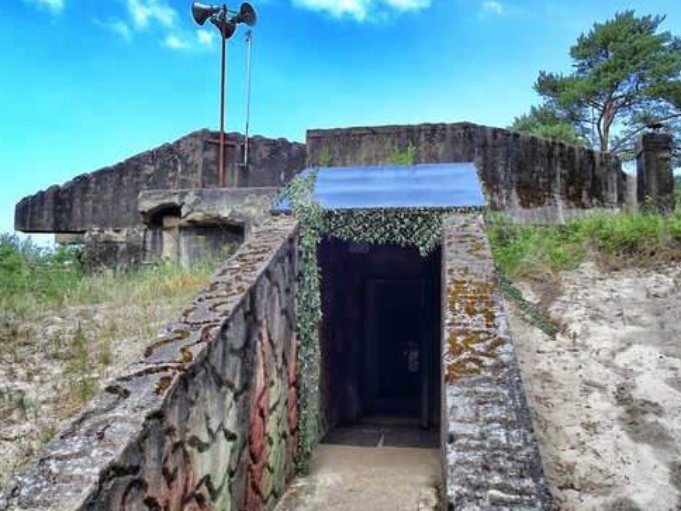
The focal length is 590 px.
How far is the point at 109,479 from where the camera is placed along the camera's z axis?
2.01m

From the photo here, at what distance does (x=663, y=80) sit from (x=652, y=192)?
1068 centimetres

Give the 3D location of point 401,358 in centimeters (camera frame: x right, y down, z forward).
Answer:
(83, 141, 816)

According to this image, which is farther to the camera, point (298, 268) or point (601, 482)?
point (298, 268)

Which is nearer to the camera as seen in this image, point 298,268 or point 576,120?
point 298,268

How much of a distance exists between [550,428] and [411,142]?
510 cm

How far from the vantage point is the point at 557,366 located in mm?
3941

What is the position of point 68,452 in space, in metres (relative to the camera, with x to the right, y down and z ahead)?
(-0.99, 0.72, 2.10)

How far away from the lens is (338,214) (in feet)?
15.6

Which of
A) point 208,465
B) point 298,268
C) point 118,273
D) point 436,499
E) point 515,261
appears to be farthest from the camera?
point 118,273

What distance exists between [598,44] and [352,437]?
1666 centimetres

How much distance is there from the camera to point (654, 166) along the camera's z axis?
27.5ft

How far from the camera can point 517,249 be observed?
18.5ft

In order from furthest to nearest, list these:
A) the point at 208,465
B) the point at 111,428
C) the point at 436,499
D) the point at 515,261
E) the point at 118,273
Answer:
the point at 118,273 > the point at 515,261 > the point at 436,499 > the point at 208,465 > the point at 111,428

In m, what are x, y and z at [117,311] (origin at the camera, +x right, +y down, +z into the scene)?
(-2.00, 0.50, 5.21)

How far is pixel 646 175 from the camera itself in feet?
27.6

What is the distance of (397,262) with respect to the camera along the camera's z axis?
24.4ft

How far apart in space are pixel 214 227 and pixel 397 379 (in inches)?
131

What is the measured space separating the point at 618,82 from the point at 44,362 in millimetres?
17837

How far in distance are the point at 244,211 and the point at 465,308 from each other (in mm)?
3464

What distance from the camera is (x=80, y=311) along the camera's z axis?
5278mm

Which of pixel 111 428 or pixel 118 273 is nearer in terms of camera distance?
pixel 111 428

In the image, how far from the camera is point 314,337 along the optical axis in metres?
4.46
